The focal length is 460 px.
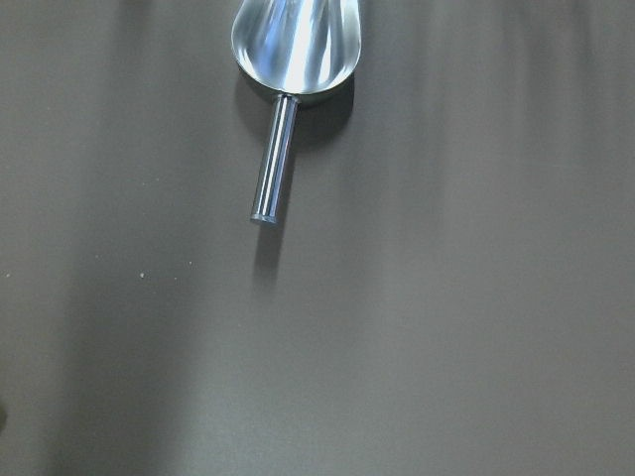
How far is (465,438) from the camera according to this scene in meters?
0.356

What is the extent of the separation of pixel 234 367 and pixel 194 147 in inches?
6.85

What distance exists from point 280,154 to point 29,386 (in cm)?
24.9

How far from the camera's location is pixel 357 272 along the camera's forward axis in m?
0.364

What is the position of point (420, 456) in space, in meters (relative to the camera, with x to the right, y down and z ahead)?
(0.078, 0.169, 0.352)

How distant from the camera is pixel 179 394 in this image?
0.342m

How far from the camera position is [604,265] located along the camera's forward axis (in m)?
0.382

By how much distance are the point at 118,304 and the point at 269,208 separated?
14.1cm

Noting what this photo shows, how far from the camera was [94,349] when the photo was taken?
340 millimetres

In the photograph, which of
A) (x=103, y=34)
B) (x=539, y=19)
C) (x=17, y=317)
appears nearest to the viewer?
(x=17, y=317)

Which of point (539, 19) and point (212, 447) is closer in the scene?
point (212, 447)

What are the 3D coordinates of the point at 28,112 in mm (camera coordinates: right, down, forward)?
(-225, -96, 354)

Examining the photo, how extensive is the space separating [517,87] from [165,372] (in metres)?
0.369

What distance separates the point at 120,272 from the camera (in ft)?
1.141

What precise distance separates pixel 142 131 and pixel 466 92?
0.268 m

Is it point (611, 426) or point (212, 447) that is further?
point (611, 426)

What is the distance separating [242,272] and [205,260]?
30mm

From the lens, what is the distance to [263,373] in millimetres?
349

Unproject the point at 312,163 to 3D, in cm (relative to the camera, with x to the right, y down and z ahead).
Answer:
(-0.5, -5.9, 37.0)

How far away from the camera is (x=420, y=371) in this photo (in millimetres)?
359

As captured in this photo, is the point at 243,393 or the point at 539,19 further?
the point at 539,19

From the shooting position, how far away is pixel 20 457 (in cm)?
32.8

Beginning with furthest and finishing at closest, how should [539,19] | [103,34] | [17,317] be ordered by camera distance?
[539,19] → [103,34] → [17,317]
